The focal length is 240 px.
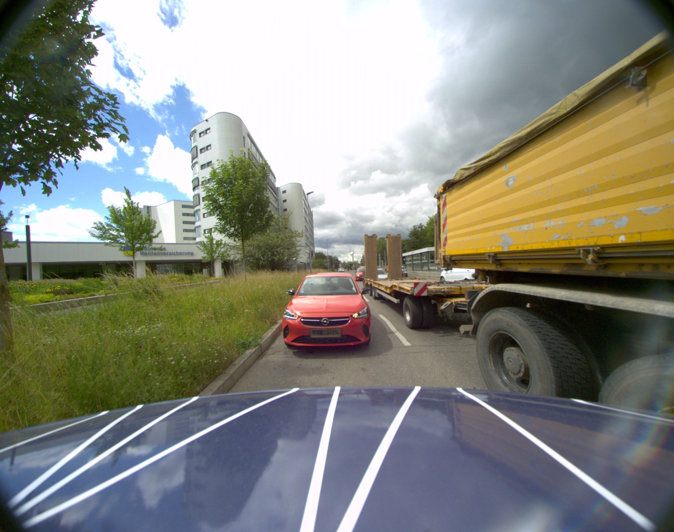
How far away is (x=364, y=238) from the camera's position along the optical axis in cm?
1431

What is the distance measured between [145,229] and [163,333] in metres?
16.1

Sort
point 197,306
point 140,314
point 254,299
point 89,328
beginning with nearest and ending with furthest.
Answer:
1. point 89,328
2. point 140,314
3. point 197,306
4. point 254,299

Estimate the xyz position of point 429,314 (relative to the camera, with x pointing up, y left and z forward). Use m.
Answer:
(-1.04, -2.06, 5.36)

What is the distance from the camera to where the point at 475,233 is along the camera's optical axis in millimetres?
2612

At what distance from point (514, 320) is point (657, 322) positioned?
1.36 metres

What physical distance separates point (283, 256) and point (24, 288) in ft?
44.2

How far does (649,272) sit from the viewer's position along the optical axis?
1.20 m

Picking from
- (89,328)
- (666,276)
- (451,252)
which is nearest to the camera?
(666,276)

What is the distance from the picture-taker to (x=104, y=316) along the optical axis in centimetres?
603

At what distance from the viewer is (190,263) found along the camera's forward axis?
42.6 metres

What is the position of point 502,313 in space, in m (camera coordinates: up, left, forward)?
(-0.53, -1.91, 2.76)

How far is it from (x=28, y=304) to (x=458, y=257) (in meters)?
15.8

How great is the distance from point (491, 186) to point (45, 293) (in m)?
18.5

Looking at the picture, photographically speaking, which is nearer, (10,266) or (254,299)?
(254,299)

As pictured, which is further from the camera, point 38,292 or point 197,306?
point 38,292

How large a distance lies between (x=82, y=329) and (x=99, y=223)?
14.7 meters

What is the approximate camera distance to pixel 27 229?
1826cm

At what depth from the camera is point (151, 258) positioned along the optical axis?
110 ft

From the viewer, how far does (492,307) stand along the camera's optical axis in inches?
95.7

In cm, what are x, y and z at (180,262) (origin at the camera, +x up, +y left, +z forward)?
(112, 2755, 4122)

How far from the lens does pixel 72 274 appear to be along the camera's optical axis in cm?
4644
